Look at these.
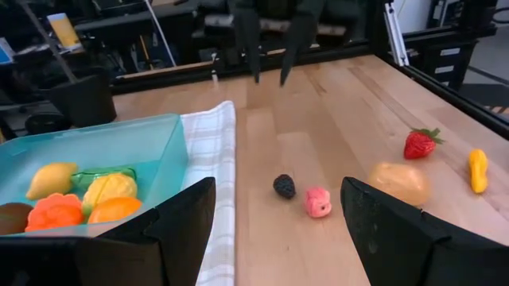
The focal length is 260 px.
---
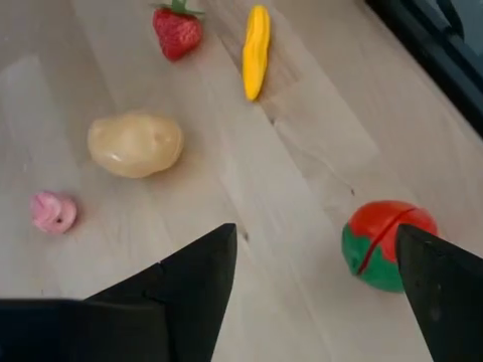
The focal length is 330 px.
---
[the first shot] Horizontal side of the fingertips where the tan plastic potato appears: right
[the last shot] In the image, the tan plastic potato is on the left.
